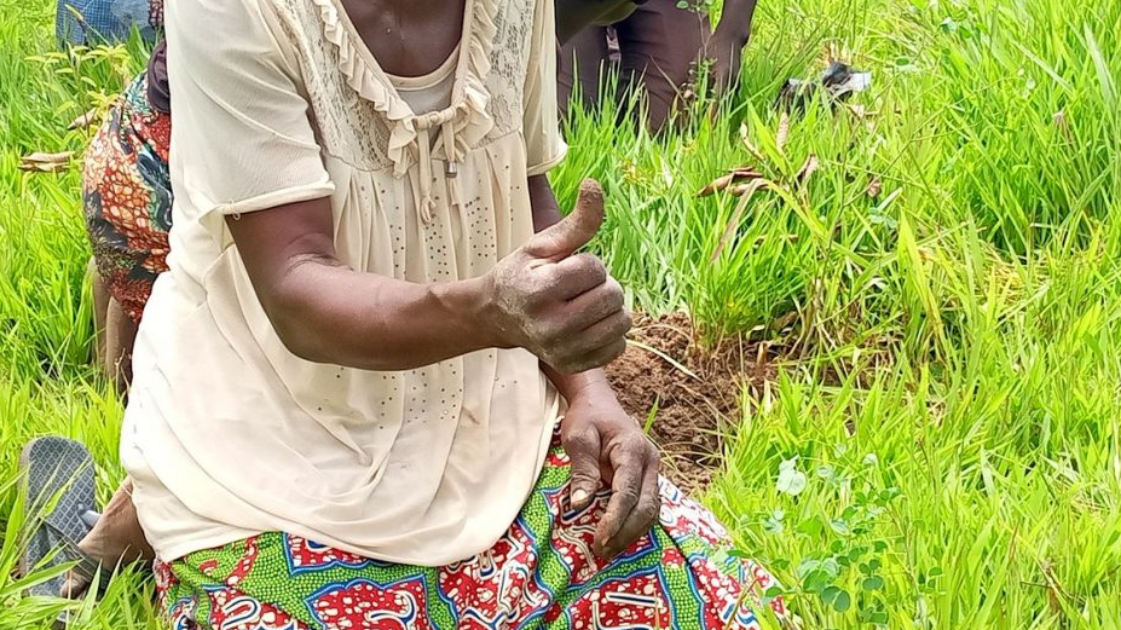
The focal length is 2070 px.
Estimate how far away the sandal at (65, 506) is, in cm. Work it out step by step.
Endpoints: (60, 436), (60, 598)
Actual size ≈ 21.5 cm
Size in the image = 598 - 436 = 162 px
Depth = focal length · actual size / size in the image = 2070 · 21.5 / 162 = 274.7 cm
